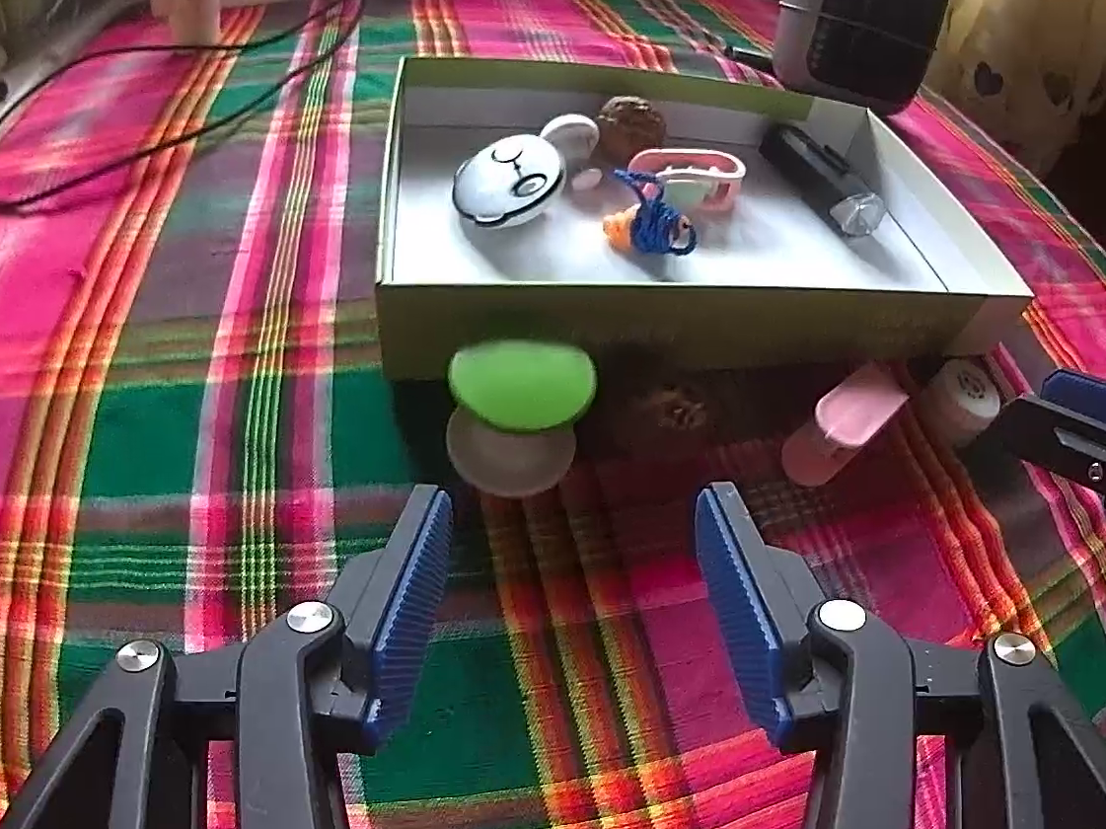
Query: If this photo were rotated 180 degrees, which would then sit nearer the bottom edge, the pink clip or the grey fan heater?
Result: the grey fan heater
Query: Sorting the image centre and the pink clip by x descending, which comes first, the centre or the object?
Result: the object
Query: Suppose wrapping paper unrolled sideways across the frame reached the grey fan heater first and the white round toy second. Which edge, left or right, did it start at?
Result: right
